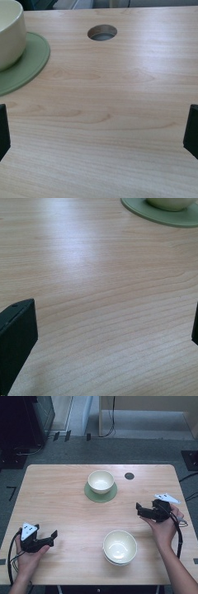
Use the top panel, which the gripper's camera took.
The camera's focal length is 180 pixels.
* **3D distance between the spot at (140, 131) and the spot at (42, 151):** 10.0 cm
* **farther one between the spot at (119, 183) and the green coaster seen at (1, 83):** The green coaster seen at (1, 83)
* **depth reading for the spot at (140, 131):** 18.3 cm
* **lens-to-spot at (29, 168) distance:** 16.5 cm
* **depth to the spot at (42, 151):** 17.5 cm
* **the spot at (165, 182) or the spot at (140, 72) farther away:** The spot at (140, 72)
